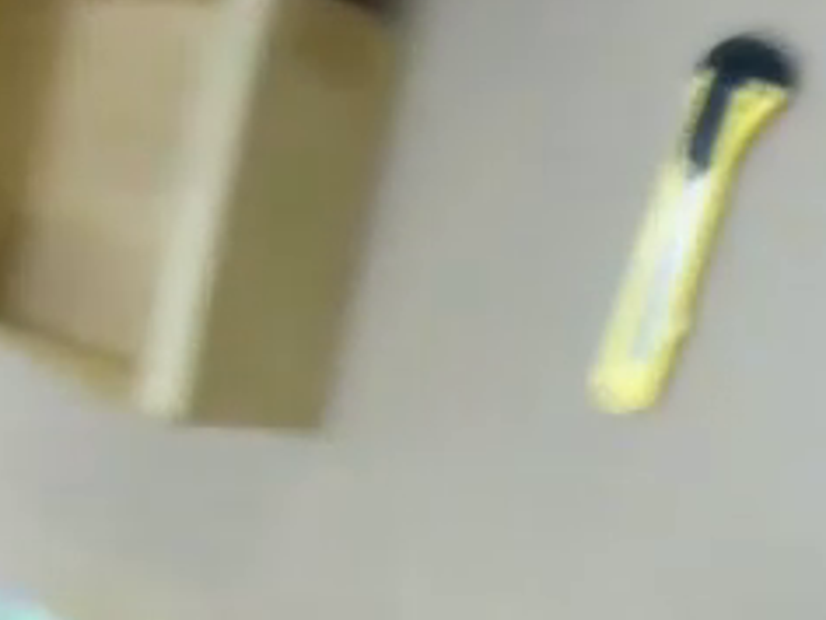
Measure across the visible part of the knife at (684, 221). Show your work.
Physical span ≈ 15.1 cm
Edges: (605, 407), (763, 36)
Span in the image = √((763 − 605)² + (407 − 36)²) = 403 px
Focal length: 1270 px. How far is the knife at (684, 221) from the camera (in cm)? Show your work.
Depth = focal length × physical span ÷ span in the image = 1270 × 15.1 ÷ 403 = 47.6 cm
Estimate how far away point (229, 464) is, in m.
0.584
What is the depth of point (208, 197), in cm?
47.6
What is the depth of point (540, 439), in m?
0.500
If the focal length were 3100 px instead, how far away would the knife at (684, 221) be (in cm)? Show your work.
Depth = focal length × physical span ÷ span in the image = 3100 × 15.1 ÷ 403 = 116.2 cm
